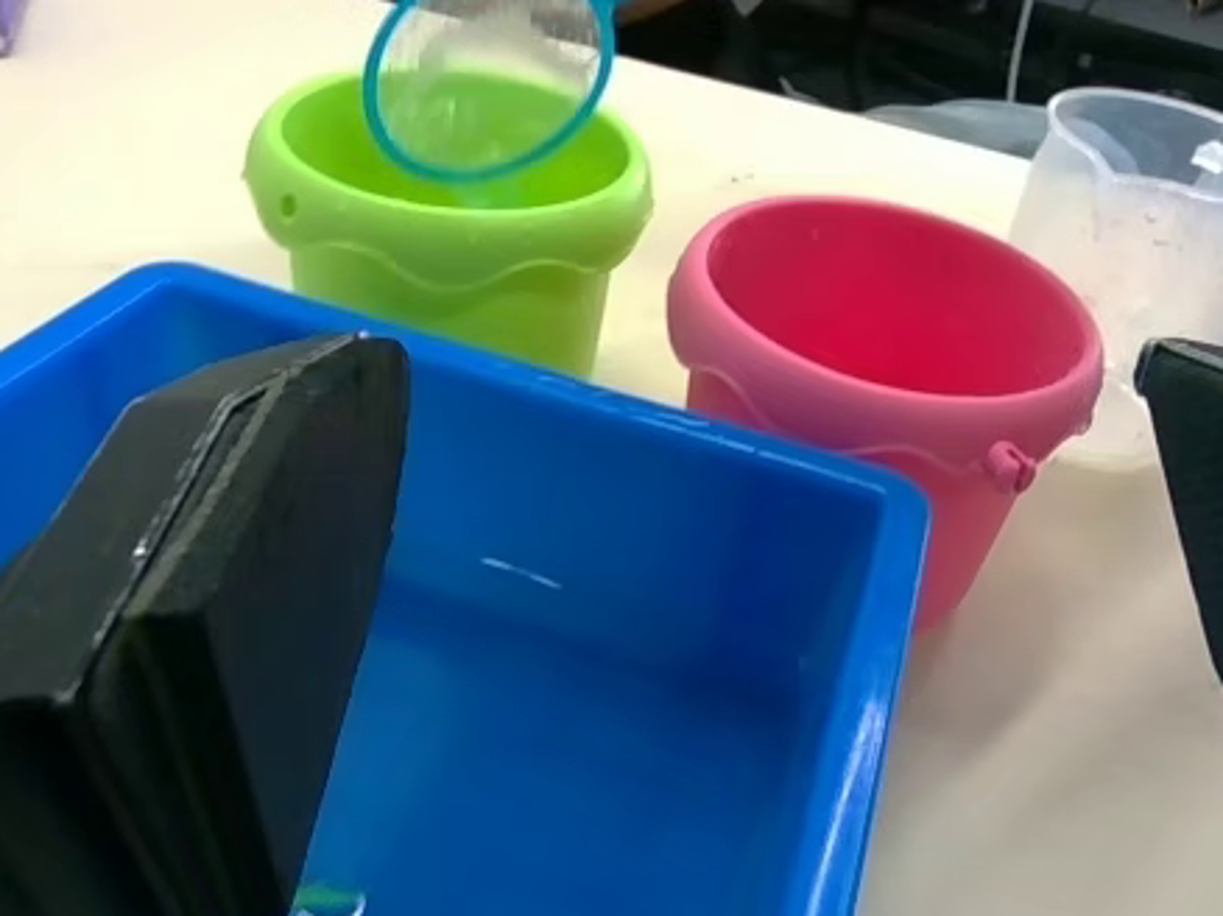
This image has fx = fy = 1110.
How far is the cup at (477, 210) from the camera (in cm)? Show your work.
Physical span ≈ 10.6 cm
Opposite edges: (249, 145), (627, 254)
Span in the image = sqrt((627 - 249)^2 + (254 - 145)^2) = 393 px
Depth = focal length * physical span / span in the image = 1110 * 10.6 / 393 = 29.9 cm
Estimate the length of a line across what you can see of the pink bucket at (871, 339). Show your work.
Physical span ≈ 10.7 cm
Opposite edges: (738, 209), (1023, 488)
Span in the image = sqrt((1023 - 738)^2 + (488 - 209)^2) = 399 px
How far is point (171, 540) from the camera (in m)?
0.061
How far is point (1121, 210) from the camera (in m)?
0.334
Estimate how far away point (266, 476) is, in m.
0.066
